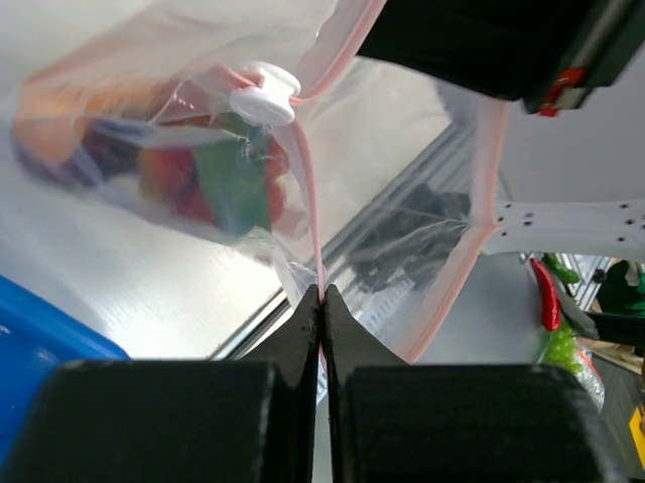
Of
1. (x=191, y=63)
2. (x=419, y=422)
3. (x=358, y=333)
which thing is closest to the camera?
(x=419, y=422)

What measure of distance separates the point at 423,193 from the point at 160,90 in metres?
0.429

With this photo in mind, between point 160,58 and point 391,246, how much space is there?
0.397 meters

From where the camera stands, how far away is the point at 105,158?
394 mm

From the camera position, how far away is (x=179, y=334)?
0.433 metres

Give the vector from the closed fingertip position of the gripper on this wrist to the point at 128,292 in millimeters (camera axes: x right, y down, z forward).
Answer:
(-199, 37, 256)

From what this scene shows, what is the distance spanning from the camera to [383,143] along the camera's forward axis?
620 millimetres

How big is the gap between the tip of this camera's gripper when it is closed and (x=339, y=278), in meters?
0.409

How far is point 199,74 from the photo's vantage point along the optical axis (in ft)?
1.452

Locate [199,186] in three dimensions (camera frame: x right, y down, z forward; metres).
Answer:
(-0.137, -0.059, 0.436)

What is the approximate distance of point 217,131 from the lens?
0.426 meters

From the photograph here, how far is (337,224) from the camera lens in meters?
0.561

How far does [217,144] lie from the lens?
1.411 ft

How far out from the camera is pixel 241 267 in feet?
1.563

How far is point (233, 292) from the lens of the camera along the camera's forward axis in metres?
0.470

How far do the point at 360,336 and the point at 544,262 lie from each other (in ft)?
2.975

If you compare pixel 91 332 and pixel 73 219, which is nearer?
pixel 91 332

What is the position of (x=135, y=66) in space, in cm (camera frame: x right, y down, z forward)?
(-19.8, -18.4, 41.5)

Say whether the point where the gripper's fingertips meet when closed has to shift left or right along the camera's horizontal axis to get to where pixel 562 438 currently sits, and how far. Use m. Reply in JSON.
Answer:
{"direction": "right", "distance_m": 0.021}

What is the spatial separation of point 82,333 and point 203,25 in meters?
0.367

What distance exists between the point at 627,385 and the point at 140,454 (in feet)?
13.950

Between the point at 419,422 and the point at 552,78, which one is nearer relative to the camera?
the point at 419,422

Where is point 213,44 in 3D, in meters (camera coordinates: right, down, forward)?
(-0.129, -0.231, 0.463)

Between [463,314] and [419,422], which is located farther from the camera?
[463,314]

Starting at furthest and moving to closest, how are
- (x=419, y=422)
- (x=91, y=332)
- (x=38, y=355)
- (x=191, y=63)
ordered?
(x=191, y=63), (x=38, y=355), (x=91, y=332), (x=419, y=422)

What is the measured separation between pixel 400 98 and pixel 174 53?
0.359 metres

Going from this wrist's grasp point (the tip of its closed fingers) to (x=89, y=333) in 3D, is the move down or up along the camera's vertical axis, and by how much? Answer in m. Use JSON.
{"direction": "down", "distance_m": 0.051}
